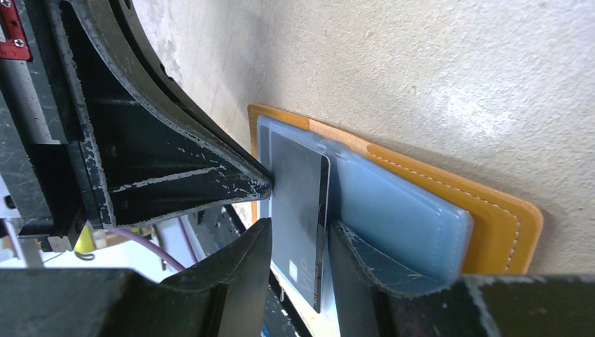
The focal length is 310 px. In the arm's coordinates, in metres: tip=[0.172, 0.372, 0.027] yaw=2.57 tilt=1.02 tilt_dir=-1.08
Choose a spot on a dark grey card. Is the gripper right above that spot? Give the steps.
Dark grey card: at (298, 189)
Spot straight below the gripper: (308, 223)
Offset right in the picture: about -0.010 m
Offset up in the picture: about 0.014 m
Picture right, in the arm's axes = (cos(yaw), sin(yaw)) = (cos(2.57), sin(2.57)) = (-0.841, 0.541)
Picture up, in the arm's axes = (-sin(yaw), cos(yaw)) = (-0.541, -0.841)
Move = offset right * picture right + offset up * picture up = -0.010 * (-0.841, 0.541) + 0.014 * (-0.541, -0.841) = (0.001, -0.017) m
New position = tip + move = (0.172, 0.372) + (0.001, -0.017) = (0.173, 0.355) m
Length of the move = sqrt(0.001^2 + (-0.017)^2) = 0.017 m
Lined up (within 0.02 m)? 0.017 < 0.02, so yes
